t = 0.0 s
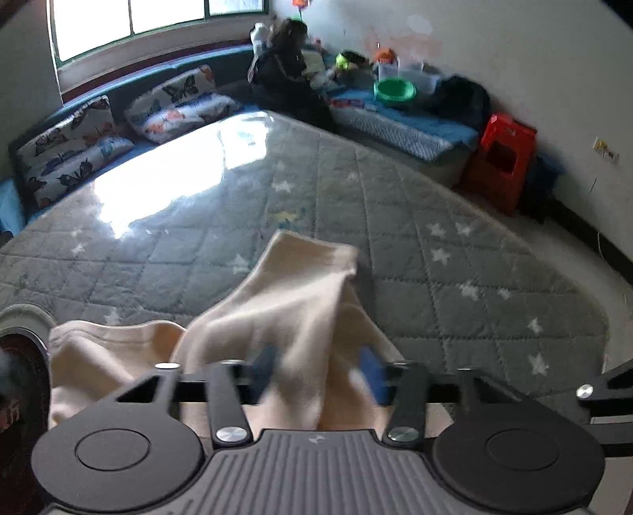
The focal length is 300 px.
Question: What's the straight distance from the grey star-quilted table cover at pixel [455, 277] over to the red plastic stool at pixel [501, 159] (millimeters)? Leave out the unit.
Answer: 1608

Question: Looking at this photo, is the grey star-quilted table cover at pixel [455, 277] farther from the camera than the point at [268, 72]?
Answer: no

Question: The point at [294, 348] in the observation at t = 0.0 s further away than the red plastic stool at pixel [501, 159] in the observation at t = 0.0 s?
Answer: no

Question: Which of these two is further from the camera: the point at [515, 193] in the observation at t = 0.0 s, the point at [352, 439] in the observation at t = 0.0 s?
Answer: point at [515, 193] in the observation at t = 0.0 s

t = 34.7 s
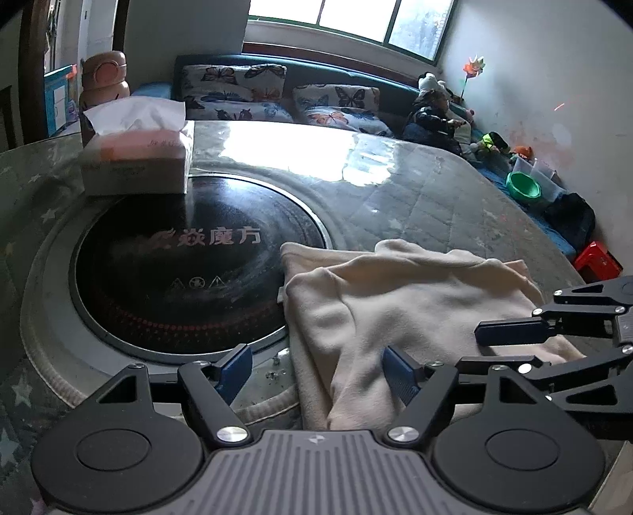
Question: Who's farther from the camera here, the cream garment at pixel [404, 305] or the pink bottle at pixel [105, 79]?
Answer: pink bottle

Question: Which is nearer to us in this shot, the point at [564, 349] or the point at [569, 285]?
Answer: point at [564, 349]

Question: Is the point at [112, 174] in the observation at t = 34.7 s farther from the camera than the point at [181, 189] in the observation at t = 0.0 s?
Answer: no

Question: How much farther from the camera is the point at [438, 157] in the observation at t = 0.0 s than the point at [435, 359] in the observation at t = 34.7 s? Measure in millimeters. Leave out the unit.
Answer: 1056

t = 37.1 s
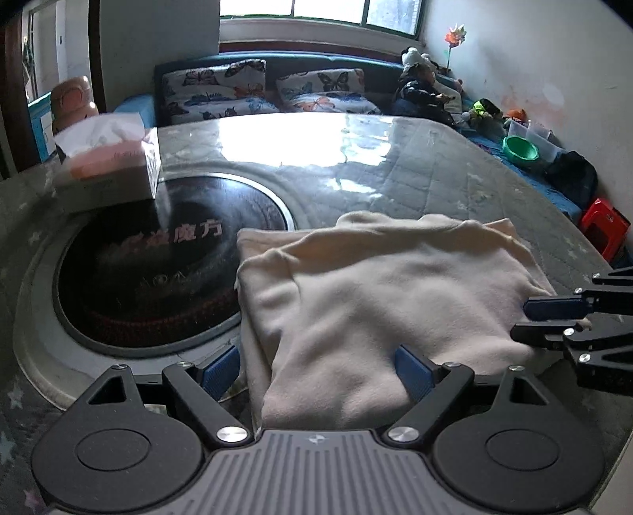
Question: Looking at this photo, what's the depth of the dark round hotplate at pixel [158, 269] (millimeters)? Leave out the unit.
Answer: 216

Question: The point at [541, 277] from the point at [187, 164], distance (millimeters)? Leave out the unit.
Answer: 429

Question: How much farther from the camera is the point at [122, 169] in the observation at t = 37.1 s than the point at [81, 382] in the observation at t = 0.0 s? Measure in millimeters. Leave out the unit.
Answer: 88

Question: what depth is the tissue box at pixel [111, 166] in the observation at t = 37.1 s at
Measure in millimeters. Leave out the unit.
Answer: 234

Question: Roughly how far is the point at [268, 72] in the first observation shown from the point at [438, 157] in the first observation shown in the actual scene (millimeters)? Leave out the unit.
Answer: 1046

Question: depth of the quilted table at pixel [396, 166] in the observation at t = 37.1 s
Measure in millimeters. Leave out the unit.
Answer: 383

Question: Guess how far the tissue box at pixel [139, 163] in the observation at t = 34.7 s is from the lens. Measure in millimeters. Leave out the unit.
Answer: 237

